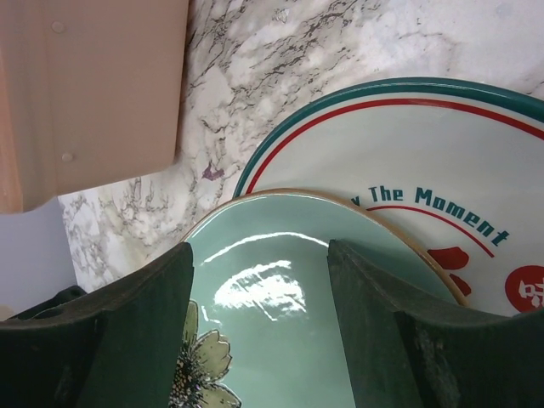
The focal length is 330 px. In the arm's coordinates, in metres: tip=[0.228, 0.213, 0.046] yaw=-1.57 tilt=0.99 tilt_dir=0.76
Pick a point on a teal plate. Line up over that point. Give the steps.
Teal plate: at (263, 343)
Where the gripper would land: (283, 242)
Gap right in the image: about -0.007 m
Gap up in the image: about -0.055 m
Image right, in the arm's axes = (cos(yaw), sin(yaw)) = (cos(-1.57), sin(-1.57)) = (0.001, -1.000)
Image up, in the arm's axes = (-sin(yaw), cos(yaw)) = (1.000, 0.001)
Move = gap right * image right + gap up * image up = -0.007 * (0.001, -1.000) + (-0.055) * (1.000, 0.001) = (-0.055, 0.007) m
Target = tip + move = (0.228, 0.213) + (-0.055, 0.007) = (0.173, 0.220) m
Length of the move = sqrt((-0.055)^2 + 0.007^2) = 0.055 m
Lined up to begin with (within 0.02 m)? 0.055 >= 0.02, so no
